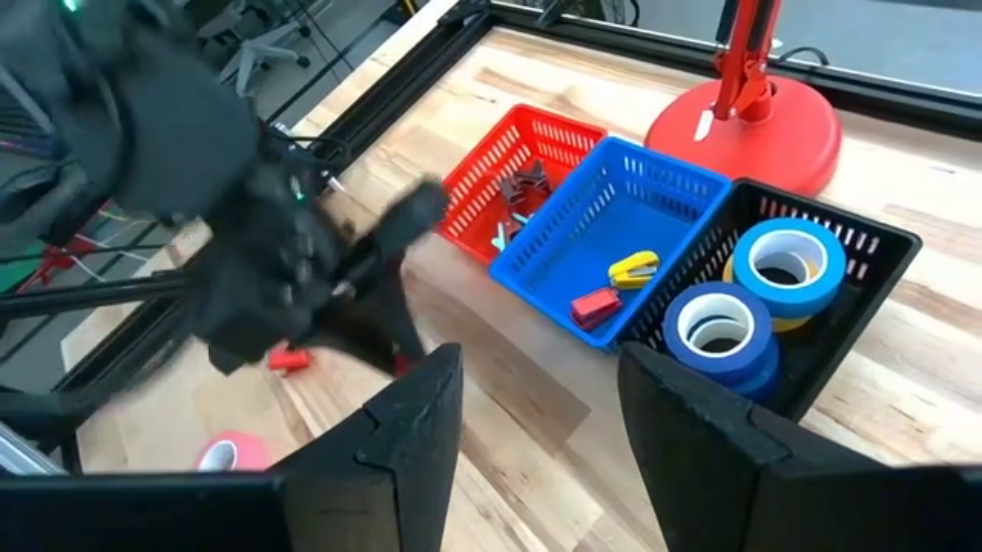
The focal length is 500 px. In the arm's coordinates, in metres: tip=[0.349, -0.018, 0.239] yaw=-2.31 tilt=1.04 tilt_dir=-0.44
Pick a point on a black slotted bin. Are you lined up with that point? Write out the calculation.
Black slotted bin: at (881, 246)
Spot straight below the gripper: (704, 522)
Gap right in the image ≈ 0.137 m
Gap up in the image ≈ 0.136 m
Image right, in the arm's axes = (cos(yaw), sin(yaw)) = (cos(-2.31), sin(-2.31)) = (-0.674, -0.739)
Image up, in the arm's axes = (-sin(yaw), cos(yaw)) = (0.739, -0.674)
Move = gap right × image right + gap up × image up = 0.137 × (-0.674, -0.739) + 0.136 × (0.739, -0.674) = (0.008, -0.193) m
New position = tip + move = (0.349, -0.018) + (0.008, -0.193) = (0.357, -0.211) m
Distance to move = √(0.008² + (-0.193)²) = 0.193 m
Lined up (within 0.02 m)? 0.193 ≥ 0.02, so no
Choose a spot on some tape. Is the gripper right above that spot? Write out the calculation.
Tape: at (783, 239)
Spot straight below the gripper: (704, 522)
Gap right in the image ≈ 0.088 m
Gap up in the image ≈ 0.152 m
Image right, in the arm's axes = (cos(yaw), sin(yaw)) = (cos(-2.31), sin(-2.31)) = (-0.674, -0.739)
Image up, in the arm's axes = (-sin(yaw), cos(yaw)) = (0.739, -0.674)
Move = gap right × image right + gap up × image up = 0.088 × (-0.674, -0.739) + 0.152 × (0.739, -0.674) = (0.053, -0.167) m
New position = tip + move = (0.349, -0.018) + (0.053, -0.167) = (0.402, -0.185) m
Distance to move = √(0.053² + (-0.167)²) = 0.175 m
Lined up (within 0.02 m)? 0.175 ≥ 0.02, so no
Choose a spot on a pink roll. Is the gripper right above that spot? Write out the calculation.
Pink roll: at (233, 453)
Spot straight below the gripper: (704, 522)
Gap right in the image ≈ -0.389 m
Gap up in the image ≈ 0.073 m
Image right, in the arm's axes = (cos(yaw), sin(yaw)) = (cos(-2.31), sin(-2.31)) = (-0.674, -0.739)
Image up, in the arm's axes = (-sin(yaw), cos(yaw)) = (0.739, -0.674)
Move = gap right × image right + gap up × image up = -0.389 × (-0.674, -0.739) + 0.073 × (0.739, -0.674) = (0.316, 0.238) m
New position = tip + move = (0.349, -0.018) + (0.316, 0.238) = (0.665, 0.220) m
Distance to move = √(0.316² + 0.238²) = 0.396 m
Lined up (within 0.02 m)? 0.396 ≥ 0.02, so no
